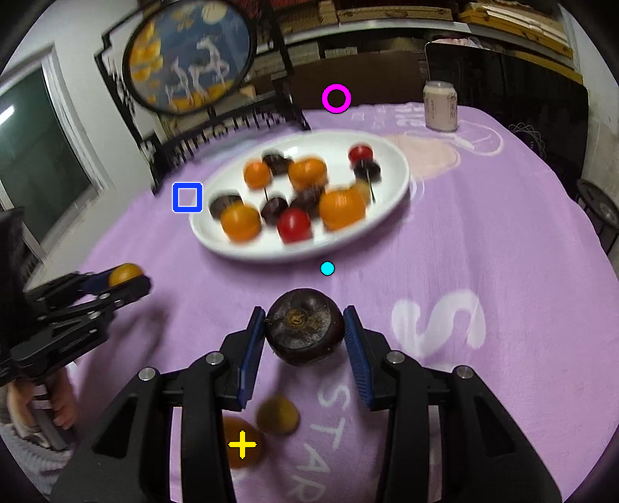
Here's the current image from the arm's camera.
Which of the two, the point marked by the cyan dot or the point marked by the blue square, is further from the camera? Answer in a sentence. Comparing how far the point marked by the cyan dot and the point marked by the blue square are from the camera, the farther is the point marked by the blue square.
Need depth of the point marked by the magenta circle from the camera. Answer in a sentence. The picture puts the point marked by the magenta circle at a depth of 958 mm.
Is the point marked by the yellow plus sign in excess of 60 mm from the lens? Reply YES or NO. YES
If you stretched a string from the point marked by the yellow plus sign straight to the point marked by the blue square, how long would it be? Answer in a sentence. The actual distance between the point marked by the yellow plus sign and the point marked by the blue square is close to 393 mm.
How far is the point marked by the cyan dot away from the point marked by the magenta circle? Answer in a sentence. As the crow flies, the point marked by the cyan dot to the point marked by the magenta circle is 1071 mm.
